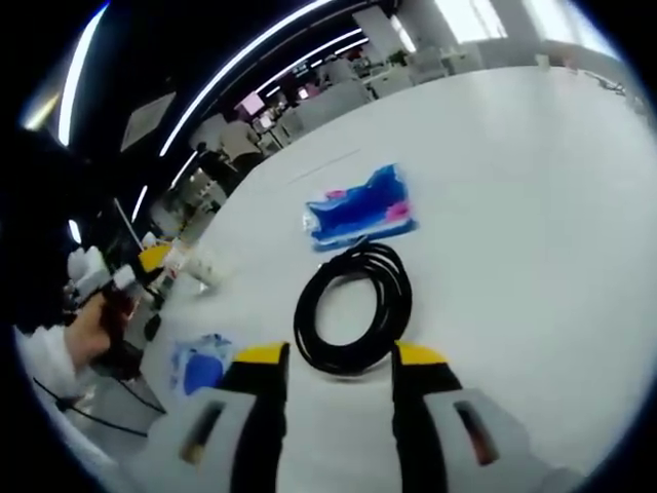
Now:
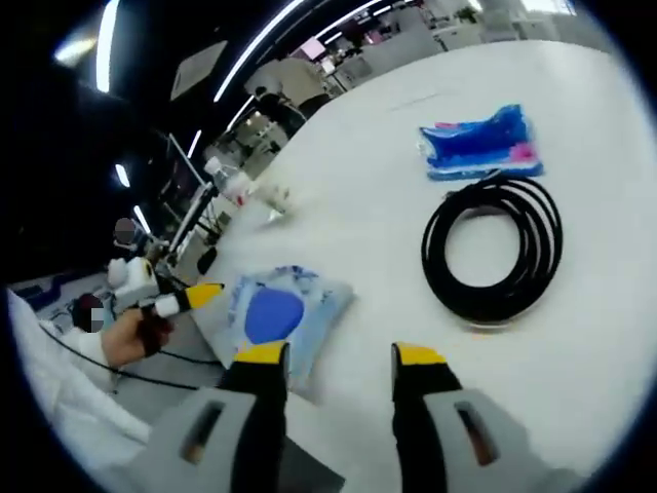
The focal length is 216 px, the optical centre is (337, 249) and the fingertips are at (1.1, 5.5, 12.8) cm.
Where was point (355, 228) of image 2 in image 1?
[258, 299]
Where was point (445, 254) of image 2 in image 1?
[314, 319]
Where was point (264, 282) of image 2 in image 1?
[196, 349]
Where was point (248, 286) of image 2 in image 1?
[185, 352]
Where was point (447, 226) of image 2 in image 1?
[317, 294]
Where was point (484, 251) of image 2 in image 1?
[349, 313]
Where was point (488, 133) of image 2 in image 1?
[365, 198]
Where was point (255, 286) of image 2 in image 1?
[189, 352]
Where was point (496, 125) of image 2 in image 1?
[371, 190]
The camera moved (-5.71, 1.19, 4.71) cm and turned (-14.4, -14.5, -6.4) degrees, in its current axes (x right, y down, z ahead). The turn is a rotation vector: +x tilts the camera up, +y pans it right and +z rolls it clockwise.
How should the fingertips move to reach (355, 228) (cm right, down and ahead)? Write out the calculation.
In image 1: (258, 299)
Lens distortion: too large to triangulate
Depth ≈ 24.4 cm
Right of the camera = (x − centre x) × depth / focal length = (355 − 337) × 24.4 / 216 = 2.0 cm
Down from the camera = (y − centre y) × depth / focal length = (228 − 249) × 24.4 / 216 = -2.4 cm
Offset = (right, down, depth) − fingertips = (2.0, -2.4, 24.4) − (1.1, 5.5, 12.8) = (0.9, -7.9, 11.6) cm
Would closing now pinch that exact spot? no
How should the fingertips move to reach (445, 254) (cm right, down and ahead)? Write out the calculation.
In image 1: (314, 319)
Lens distortion: too large to triangulate
Depth ≈ 14.8 cm
Right of the camera ≈ 8.1 cm
Down from the camera ≈ 0.3 cm
Offset = (right, down, depth) − fingertips = (8.1, 0.3, 14.8) − (1.1, 5.5, 12.8) = (7.0, -5.2, 2.0) cm
Would closing now pinch that exact spot? no
